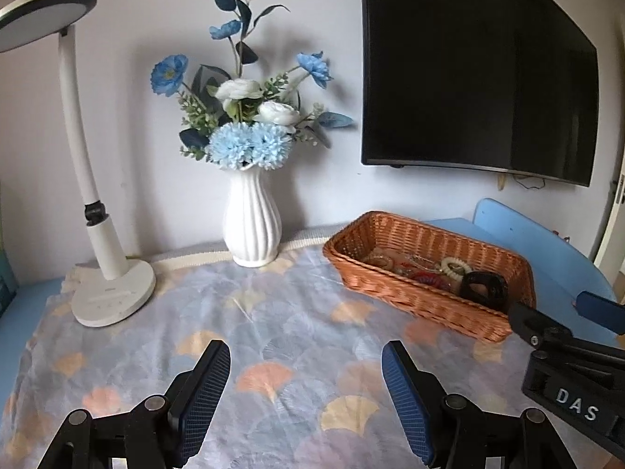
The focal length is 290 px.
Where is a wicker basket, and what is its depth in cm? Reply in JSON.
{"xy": [377, 229], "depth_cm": 48.3}
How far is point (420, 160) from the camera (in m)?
0.425
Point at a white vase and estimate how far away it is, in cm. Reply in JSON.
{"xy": [250, 218], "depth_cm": 40.0}
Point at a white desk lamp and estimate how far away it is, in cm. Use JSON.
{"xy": [108, 298], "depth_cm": 35.8}
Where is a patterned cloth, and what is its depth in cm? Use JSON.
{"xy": [305, 460], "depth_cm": 20.5}
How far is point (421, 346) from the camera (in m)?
0.312
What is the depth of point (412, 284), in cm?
30.9
